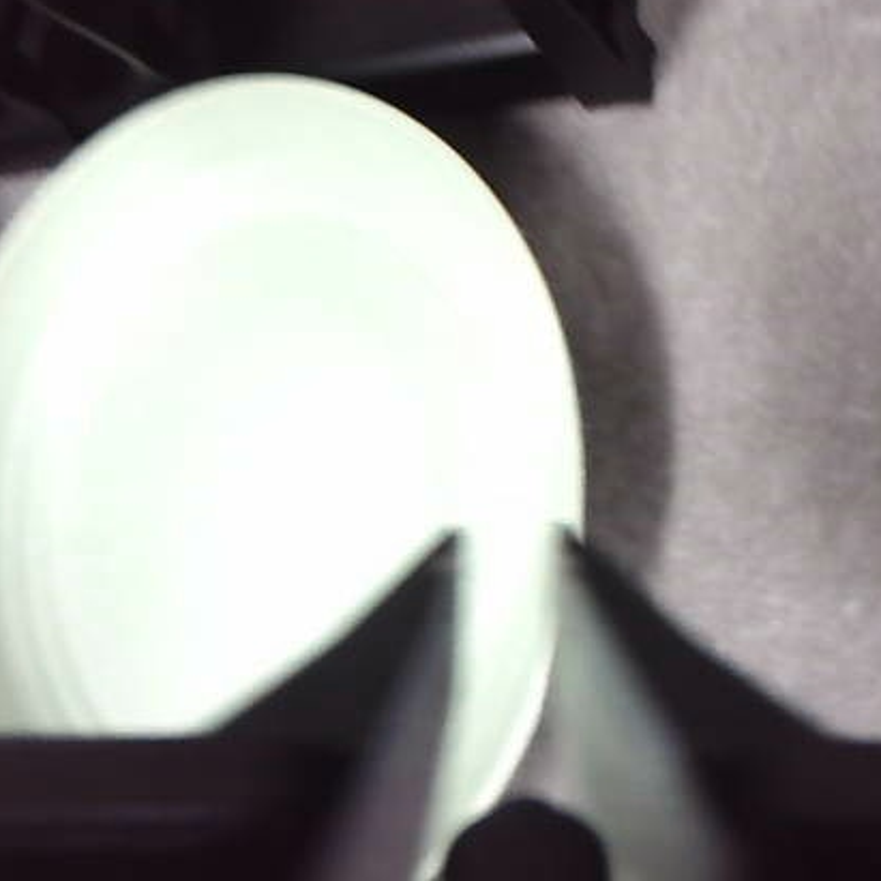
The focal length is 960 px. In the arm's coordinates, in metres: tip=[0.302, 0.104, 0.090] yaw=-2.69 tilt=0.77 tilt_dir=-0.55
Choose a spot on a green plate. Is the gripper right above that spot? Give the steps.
Green plate: at (239, 410)
Where the gripper would land: (697, 606)
Offset right in the picture ≈ -0.111 m
Offset up in the picture ≈ 0.046 m
Picture right, in the arm's axes = (cos(yaw), sin(yaw)) = (cos(-2.69), sin(-2.69)) = (-0.900, -0.436)
Picture up, in the arm's axes = (-sin(yaw), cos(yaw)) = (0.436, -0.900)
Move = offset right · picture right + offset up · picture up = -0.111 · (-0.900, -0.436) + 0.046 · (0.436, -0.900) = (0.120, 0.007) m
New position = tip + move = (0.302, 0.104) + (0.120, 0.007) = (0.422, 0.111) m
Distance to move = √(0.120² + 0.007²) = 0.120 m
Lined up (within 0.02 m)? 0.120 ≥ 0.02, so no
